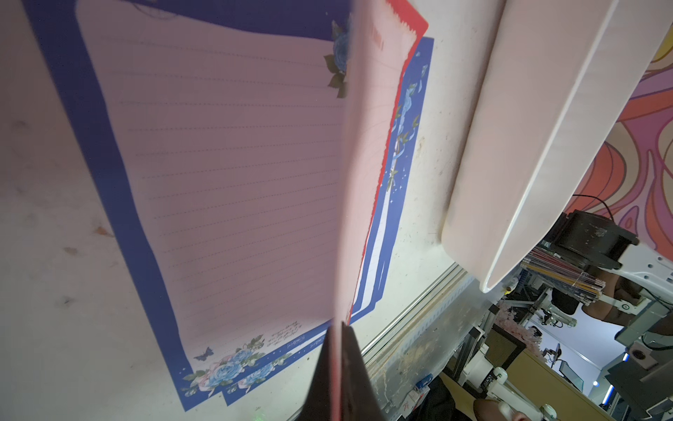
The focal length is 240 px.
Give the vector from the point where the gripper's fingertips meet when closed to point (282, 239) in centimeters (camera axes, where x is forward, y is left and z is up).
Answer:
(6.1, 3.7, 3.0)

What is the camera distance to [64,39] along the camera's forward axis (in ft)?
0.239

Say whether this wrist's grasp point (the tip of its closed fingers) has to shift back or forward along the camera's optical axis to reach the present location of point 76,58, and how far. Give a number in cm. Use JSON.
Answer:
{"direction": "back", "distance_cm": 1.9}

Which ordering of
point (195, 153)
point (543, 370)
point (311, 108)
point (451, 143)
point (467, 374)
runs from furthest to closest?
1. point (543, 370)
2. point (467, 374)
3. point (451, 143)
4. point (311, 108)
5. point (195, 153)

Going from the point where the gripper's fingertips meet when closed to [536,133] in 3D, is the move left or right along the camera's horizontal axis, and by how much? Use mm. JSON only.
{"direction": "right", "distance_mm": 149}

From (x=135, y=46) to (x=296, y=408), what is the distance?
34.0 centimetres

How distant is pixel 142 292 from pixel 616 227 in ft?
2.107

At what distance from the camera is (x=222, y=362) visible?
6.79 inches

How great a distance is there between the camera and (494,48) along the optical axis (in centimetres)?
19.5

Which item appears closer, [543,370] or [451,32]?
[451,32]

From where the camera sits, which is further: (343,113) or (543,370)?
(543,370)

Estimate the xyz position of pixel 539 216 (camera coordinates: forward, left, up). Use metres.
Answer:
(0.367, -0.317, -0.014)

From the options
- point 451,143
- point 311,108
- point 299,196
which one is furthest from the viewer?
point 451,143

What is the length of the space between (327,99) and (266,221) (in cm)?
7.6

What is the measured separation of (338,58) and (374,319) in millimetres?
277

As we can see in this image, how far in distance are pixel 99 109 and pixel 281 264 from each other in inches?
4.58

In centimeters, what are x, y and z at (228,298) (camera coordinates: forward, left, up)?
(15.1, 7.0, -5.5)

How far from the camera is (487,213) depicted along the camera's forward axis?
0.226 metres

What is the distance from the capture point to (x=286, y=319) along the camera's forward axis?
0.640 ft

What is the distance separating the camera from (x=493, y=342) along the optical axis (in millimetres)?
1346

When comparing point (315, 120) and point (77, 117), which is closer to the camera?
point (77, 117)

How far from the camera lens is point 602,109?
0.299 meters

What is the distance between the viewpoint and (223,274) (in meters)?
0.141

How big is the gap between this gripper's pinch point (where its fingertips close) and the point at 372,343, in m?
0.273

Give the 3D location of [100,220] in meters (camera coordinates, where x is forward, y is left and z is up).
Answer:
(0.097, 0.098, -0.005)

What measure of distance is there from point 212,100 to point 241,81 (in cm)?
1.5

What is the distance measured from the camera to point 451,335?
0.619 m
